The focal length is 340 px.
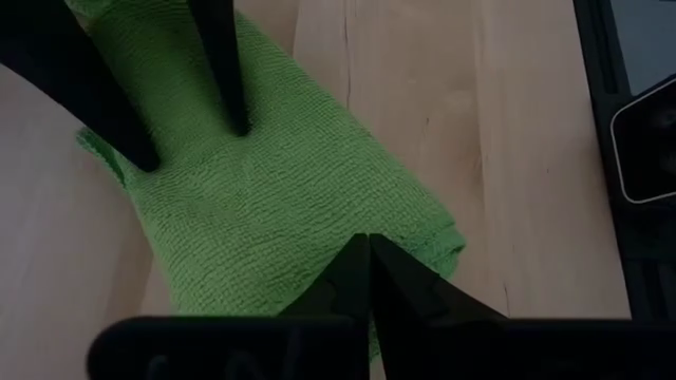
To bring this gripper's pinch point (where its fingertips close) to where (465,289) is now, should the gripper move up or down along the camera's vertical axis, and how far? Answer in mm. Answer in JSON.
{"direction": "down", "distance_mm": 22}

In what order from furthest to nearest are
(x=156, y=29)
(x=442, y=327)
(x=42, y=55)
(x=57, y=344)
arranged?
(x=156, y=29) → (x=57, y=344) → (x=42, y=55) → (x=442, y=327)

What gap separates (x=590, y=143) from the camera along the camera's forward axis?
0.165m

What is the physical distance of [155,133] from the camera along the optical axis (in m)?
0.137

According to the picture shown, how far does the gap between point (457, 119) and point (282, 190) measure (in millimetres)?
94

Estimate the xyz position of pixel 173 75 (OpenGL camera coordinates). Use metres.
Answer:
(-0.071, 0.050, -0.145)

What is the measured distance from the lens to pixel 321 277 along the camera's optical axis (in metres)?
0.075

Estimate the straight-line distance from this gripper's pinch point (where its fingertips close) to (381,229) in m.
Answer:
0.013

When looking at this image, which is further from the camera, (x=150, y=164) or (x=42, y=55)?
(x=150, y=164)

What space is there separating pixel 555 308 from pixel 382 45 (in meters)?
0.146

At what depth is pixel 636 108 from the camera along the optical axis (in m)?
0.138

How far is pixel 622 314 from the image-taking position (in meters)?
0.141

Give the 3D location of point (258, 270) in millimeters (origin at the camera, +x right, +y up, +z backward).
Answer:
(-28, -27, -118)

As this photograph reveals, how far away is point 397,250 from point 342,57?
12.0cm

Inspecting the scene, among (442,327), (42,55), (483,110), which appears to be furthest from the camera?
(483,110)

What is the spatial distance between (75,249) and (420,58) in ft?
0.594

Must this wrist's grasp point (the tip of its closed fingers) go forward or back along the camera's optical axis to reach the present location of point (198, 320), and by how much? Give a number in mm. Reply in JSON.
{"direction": "back", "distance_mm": 74}

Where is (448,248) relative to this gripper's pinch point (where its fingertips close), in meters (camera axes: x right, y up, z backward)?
(0.028, -0.001, -0.013)

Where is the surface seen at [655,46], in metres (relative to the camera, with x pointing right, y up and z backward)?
(0.166, 0.077, -0.179)

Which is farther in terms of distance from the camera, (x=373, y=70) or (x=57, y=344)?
(x=373, y=70)

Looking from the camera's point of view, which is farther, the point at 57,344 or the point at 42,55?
the point at 57,344

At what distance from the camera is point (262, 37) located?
0.152 meters

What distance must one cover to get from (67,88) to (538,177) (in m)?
0.189

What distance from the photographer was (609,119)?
0.163m

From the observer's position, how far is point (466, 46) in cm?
18.0

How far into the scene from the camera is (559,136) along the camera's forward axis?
0.166 metres
